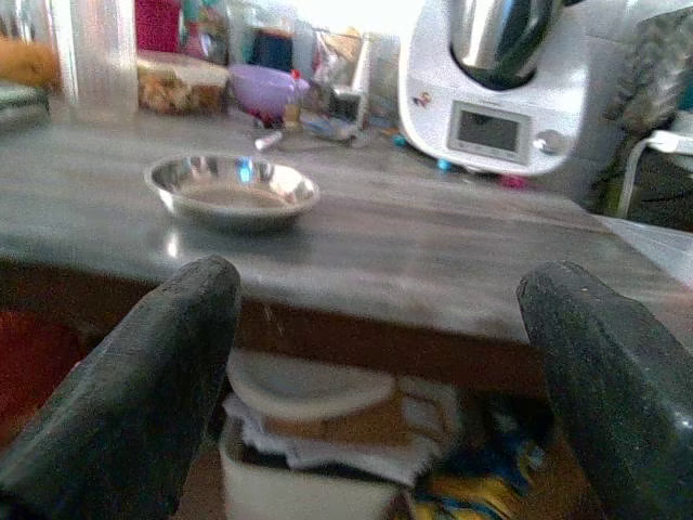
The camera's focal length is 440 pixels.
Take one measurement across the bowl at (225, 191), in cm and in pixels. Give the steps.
Physical span ≈ 12.4 cm
Edges: (146, 182), (316, 203)
Span in the image = sqrt((316 - 146)^2 + (203 - 182)^2) = 171 px
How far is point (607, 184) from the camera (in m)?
0.825
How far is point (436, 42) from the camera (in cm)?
66.2
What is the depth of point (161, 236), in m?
0.307
